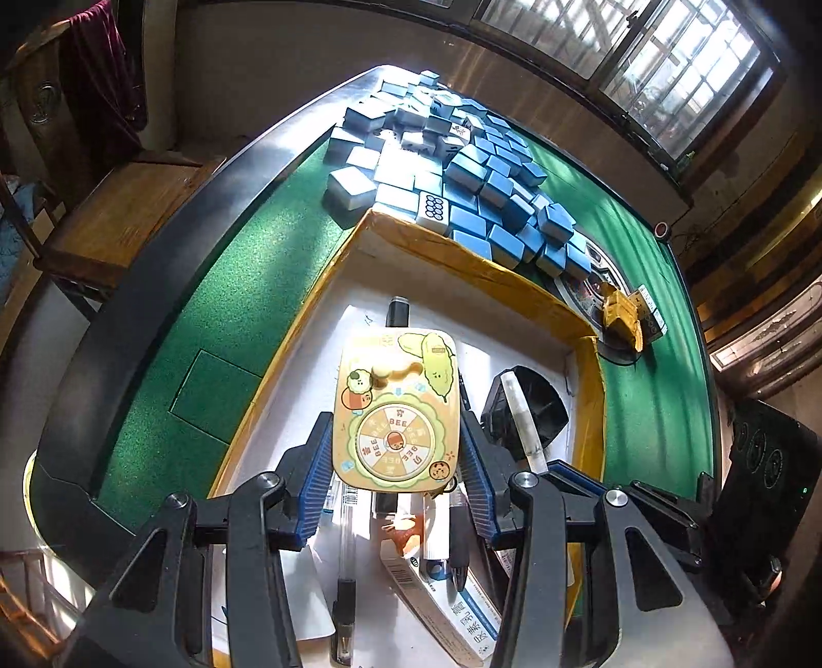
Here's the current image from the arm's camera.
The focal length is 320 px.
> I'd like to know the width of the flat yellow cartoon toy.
45 millimeters, roughly.
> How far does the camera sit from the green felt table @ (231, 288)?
About 207 millimeters from the camera.
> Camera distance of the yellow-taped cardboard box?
Depth: 233 millimeters.
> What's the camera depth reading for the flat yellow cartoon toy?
The camera is 110 millimeters from the flat yellow cartoon toy.
